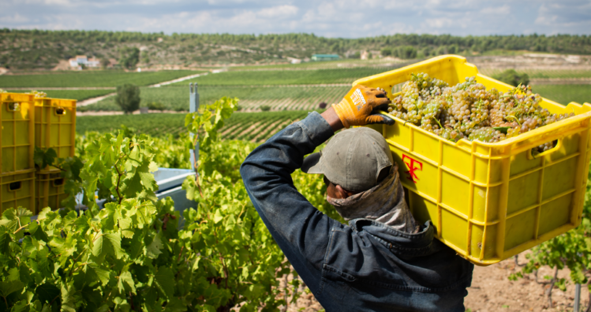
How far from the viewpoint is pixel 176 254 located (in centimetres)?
206

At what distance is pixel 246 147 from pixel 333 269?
460 centimetres

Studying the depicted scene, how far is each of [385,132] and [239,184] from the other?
6.60ft

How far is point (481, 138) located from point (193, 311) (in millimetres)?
1635

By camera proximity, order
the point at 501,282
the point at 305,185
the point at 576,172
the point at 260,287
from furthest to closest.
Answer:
the point at 501,282
the point at 305,185
the point at 260,287
the point at 576,172

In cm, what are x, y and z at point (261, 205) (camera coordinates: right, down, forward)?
(-12, 18, 138)

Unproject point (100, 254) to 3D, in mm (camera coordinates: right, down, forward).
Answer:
(-668, 338, 1303)

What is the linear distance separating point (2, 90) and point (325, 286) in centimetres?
261

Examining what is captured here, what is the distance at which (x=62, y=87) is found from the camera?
7431cm

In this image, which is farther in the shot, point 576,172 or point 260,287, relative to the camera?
point 260,287

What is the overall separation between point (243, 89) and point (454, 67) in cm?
7401

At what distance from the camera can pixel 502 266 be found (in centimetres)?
545

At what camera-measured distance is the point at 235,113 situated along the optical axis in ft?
164

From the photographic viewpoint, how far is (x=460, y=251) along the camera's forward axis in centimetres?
134

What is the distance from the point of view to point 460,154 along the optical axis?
4.11 ft

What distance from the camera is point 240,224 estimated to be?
2.38 meters

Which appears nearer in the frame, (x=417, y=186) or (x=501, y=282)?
(x=417, y=186)

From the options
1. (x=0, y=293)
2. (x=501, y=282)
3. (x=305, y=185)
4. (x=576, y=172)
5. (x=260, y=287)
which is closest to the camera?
(x=0, y=293)

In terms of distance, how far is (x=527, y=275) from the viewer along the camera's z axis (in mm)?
5109

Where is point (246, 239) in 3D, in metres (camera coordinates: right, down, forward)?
(-0.30, 0.51, 2.32)

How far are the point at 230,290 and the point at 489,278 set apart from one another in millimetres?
3931

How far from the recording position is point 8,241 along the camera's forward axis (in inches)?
50.0
